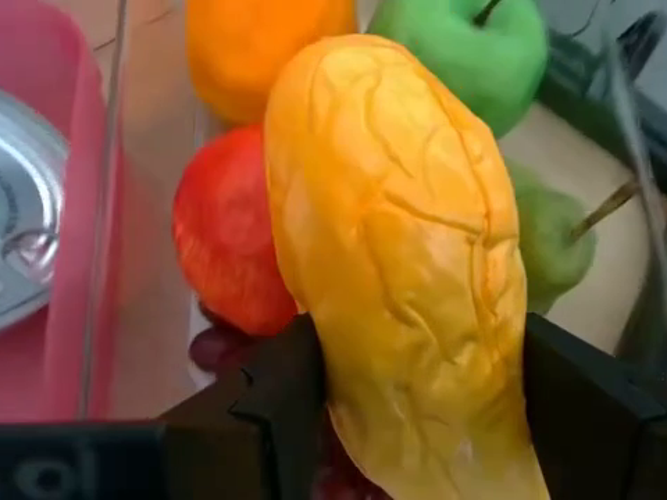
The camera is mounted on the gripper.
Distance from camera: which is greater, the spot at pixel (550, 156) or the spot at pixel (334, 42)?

spot at pixel (550, 156)

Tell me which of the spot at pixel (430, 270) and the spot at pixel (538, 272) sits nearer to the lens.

spot at pixel (430, 270)

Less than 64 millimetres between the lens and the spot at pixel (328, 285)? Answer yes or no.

No

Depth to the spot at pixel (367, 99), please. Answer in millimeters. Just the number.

85

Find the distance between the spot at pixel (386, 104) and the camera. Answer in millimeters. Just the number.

85

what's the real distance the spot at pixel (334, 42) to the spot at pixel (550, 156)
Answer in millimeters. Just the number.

188

